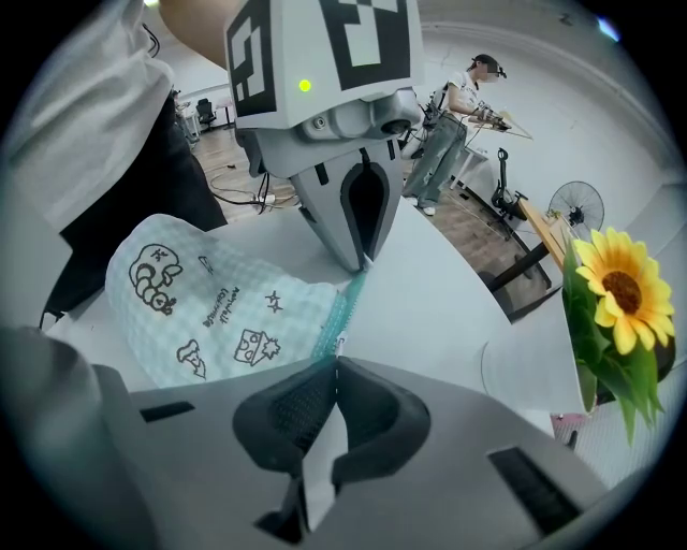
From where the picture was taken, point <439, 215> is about 160.5 centimetres away.
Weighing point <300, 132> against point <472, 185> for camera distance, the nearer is point <300, 132>.
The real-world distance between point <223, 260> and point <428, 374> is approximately 20.4 centimetres.
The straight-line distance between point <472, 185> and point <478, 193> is 16.8 centimetres.
